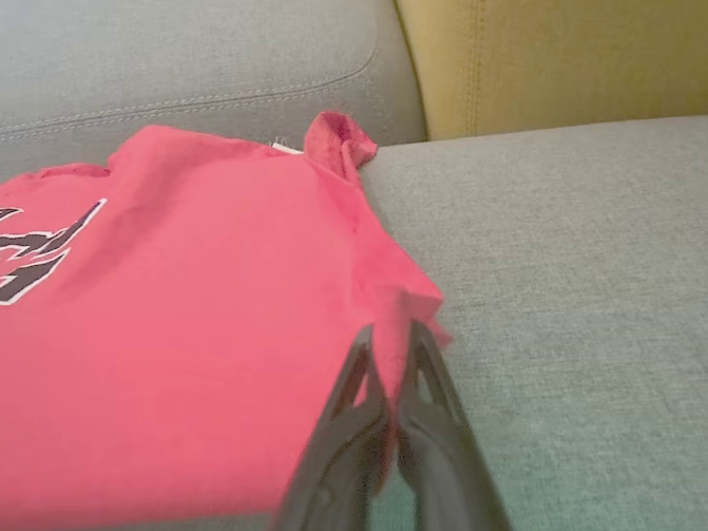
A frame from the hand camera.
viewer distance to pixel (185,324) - 19 centimetres
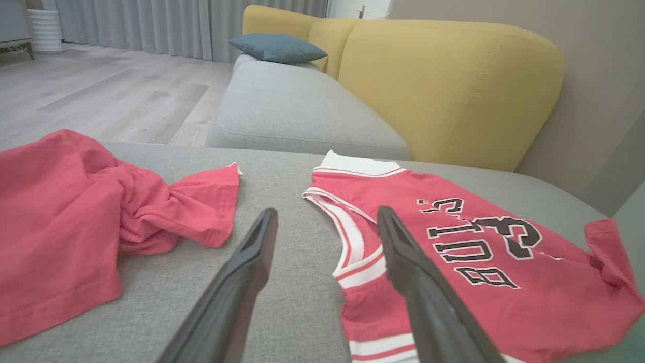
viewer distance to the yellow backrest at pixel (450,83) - 67 centimetres
